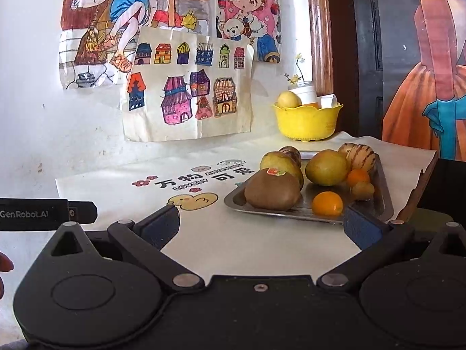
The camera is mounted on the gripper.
(1) To put the yellow fruit @ column 288, row 100 on the opposite side of the painted poster in the camera's view, should it be moved left or right?
Solution: Right.
(2) Would it be wrong to deny that the painted poster is to the left of the yellow-green pear, from the camera's perspective?
Solution: No.
(3) If the rule is 'grab the yellow-green pear unless it is closer to the camera than the painted poster', should the yellow-green pear be grabbed?
Solution: No.
(4) Moving the painted poster and the brown kiwi only sideways so that one eclipses the other as seen from the camera, which does the eclipsing, the painted poster or the brown kiwi?
Solution: The brown kiwi.
